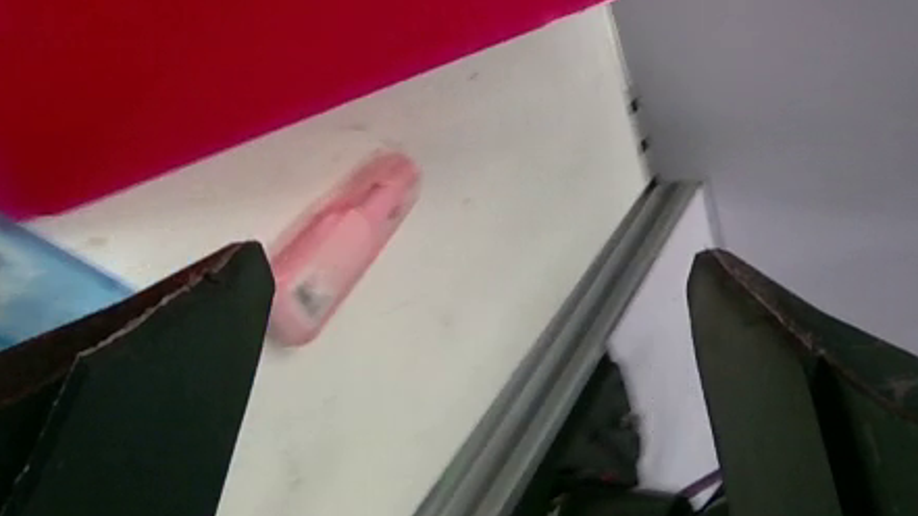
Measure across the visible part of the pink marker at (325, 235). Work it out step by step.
Real size ≈ 2.8 cm
Edges: (300, 216), (366, 266)
Size in the image = √((366 - 300)² + (266 - 216)²) = 83 px
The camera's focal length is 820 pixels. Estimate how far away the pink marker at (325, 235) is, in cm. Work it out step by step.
Depth = focal length · real size / size in the image = 820 · 2.8 / 83 = 27.7 cm
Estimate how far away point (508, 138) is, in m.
0.384
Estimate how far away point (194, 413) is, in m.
0.117
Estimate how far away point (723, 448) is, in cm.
12.5
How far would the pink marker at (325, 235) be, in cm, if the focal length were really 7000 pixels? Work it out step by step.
Depth = focal length · real size / size in the image = 7000 · 2.8 / 83 = 236.1 cm
